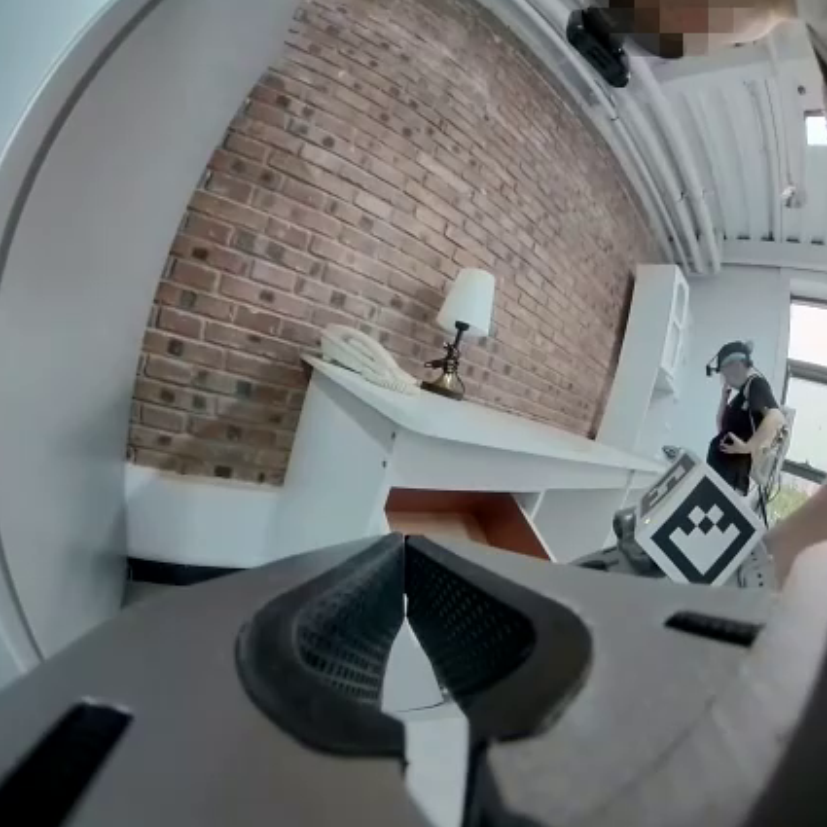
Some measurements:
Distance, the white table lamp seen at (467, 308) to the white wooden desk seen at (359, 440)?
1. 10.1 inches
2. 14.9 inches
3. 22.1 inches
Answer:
3
